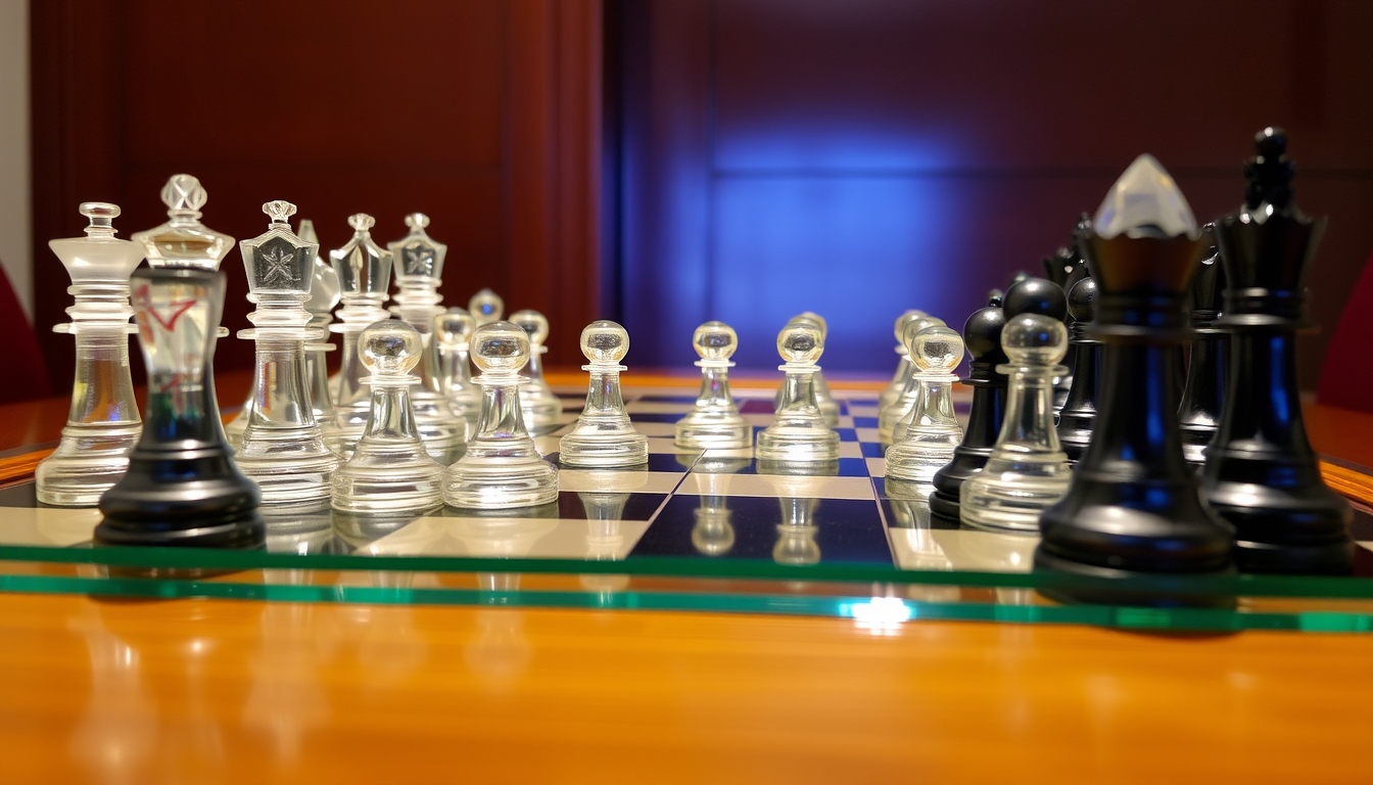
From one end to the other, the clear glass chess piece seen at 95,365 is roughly 6.9 cm.
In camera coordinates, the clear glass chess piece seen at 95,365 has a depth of 31.5 cm.
